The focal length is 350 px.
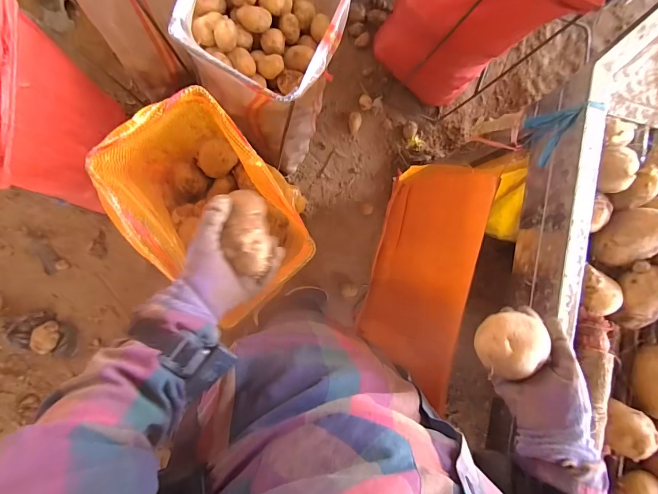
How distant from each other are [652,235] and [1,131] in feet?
2.834

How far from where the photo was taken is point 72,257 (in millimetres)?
1066

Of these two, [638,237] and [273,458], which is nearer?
[273,458]

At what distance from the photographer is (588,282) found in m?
0.429

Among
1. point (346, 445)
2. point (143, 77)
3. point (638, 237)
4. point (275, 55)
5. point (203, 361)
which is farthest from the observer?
point (143, 77)

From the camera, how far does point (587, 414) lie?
331 mm

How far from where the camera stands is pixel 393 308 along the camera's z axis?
87.5 centimetres

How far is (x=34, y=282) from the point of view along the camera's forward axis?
1065mm

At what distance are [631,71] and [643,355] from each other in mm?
391

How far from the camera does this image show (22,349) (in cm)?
105.1

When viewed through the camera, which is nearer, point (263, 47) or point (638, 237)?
point (638, 237)

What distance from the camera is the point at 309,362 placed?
0.395 m

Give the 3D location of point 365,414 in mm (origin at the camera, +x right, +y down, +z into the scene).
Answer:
(28, 126, 261)

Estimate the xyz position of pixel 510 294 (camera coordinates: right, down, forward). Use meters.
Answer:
(0.263, 0.068, 0.495)

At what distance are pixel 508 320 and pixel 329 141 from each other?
2.927ft

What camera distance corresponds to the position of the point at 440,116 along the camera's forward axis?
3.771ft

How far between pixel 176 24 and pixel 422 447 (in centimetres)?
57.6

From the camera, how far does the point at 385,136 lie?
1137mm

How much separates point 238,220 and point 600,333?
1.459ft

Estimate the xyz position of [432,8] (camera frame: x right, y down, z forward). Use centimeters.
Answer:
(22.7, -51.8, 75.6)

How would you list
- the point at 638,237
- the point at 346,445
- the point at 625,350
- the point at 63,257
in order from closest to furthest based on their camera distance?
the point at 346,445 → the point at 638,237 → the point at 625,350 → the point at 63,257

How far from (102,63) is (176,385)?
1.185 metres

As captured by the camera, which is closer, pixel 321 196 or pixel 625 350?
pixel 625 350
